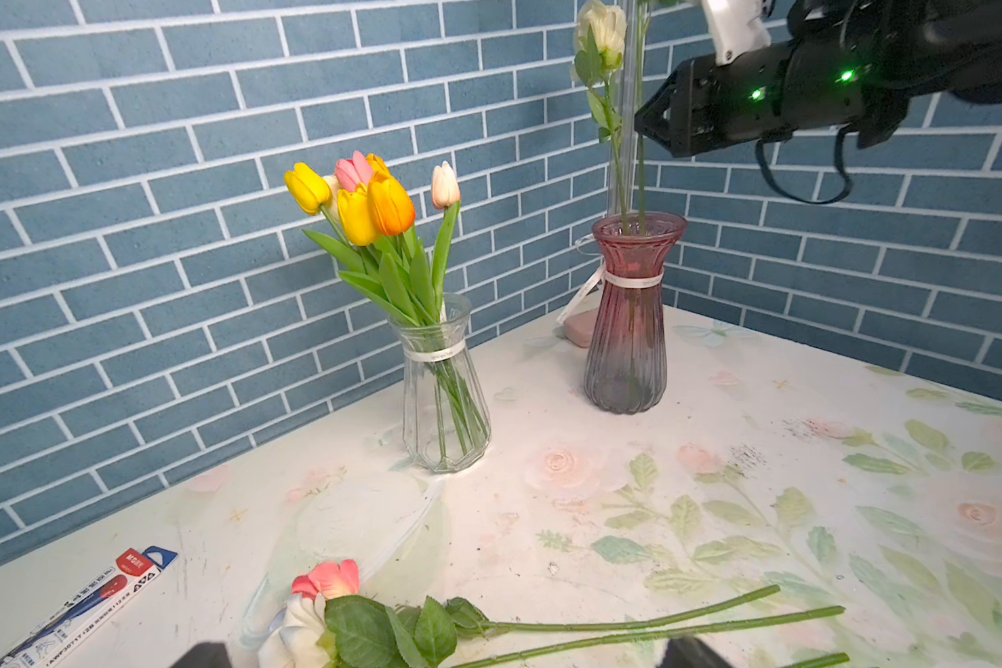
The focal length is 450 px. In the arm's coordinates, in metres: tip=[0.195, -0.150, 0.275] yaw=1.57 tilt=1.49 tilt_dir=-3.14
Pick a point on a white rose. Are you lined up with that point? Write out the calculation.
White rose: at (293, 658)
Going straight down, the gripper lands: below the image
Error right in the image ≈ -0.130 m
Error up in the image ≈ 0.125 m
Image right, in the arm's axes = (cos(yaw), sin(yaw)) = (cos(1.57), sin(1.57)) = (0.001, 1.000)
Image up, in the arm's axes = (-sin(yaw), cos(yaw)) = (-1.000, 0.001)
Move = error right × image right + error up × image up = -0.130 × (0.001, 1.000) + 0.125 × (-1.000, 0.001) = (-0.125, -0.130) m
Target = tip + move = (0.195, -0.150) + (-0.125, -0.130) = (0.070, -0.280) m
Distance to move = √((-0.125)² + (-0.130)²) = 0.180 m
Lined up (within 0.02 m)? 0.180 ≥ 0.02, so no
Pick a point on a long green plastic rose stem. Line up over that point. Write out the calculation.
Long green plastic rose stem: at (827, 610)
Going straight down, the gripper lands: below the image
Error right in the image ≈ 0.277 m
Error up in the image ≈ 0.164 m
Image right, in the arm's axes = (cos(yaw), sin(yaw)) = (cos(1.57), sin(1.57)) = (0.001, 1.000)
Image up, in the arm's axes = (-sin(yaw), cos(yaw)) = (-1.000, 0.001)
Move = error right × image right + error up × image up = 0.277 × (0.001, 1.000) + 0.164 × (-1.000, 0.001) = (-0.164, 0.277) m
Target = tip + move = (0.195, -0.150) + (-0.164, 0.277) = (0.031, 0.127) m
Distance to move = √((-0.164)² + 0.277²) = 0.322 m
Lined up before moving (within 0.02 m)? 0.322 ≥ 0.02, so no
